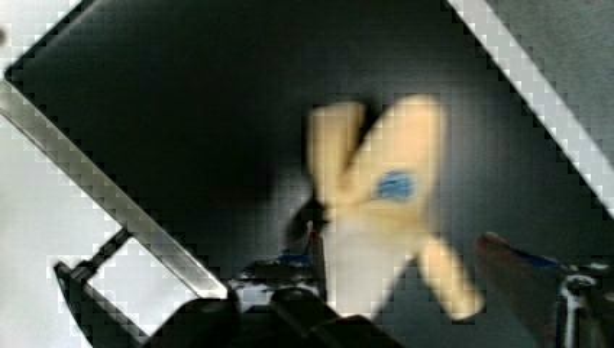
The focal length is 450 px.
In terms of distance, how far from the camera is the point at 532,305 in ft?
0.441

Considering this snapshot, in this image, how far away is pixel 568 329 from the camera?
0.116m

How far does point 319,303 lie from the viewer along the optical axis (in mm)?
107

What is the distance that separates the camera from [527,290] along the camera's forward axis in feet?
0.450

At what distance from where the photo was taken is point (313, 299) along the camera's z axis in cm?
10.8

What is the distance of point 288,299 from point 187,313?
23 millimetres

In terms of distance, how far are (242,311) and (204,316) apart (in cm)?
1.3

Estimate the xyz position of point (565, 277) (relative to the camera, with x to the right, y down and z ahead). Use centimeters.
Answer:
(7.0, 3.0, 12.4)

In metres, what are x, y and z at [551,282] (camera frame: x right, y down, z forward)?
(0.066, 0.032, 0.125)

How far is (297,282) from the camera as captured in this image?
11.8 cm

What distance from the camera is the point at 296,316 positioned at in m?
0.099

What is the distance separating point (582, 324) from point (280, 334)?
7.5 cm

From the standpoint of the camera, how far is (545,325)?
0.416 ft

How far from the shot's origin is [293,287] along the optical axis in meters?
0.110

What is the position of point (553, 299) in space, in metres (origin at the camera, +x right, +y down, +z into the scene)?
(0.066, 0.036, 0.122)
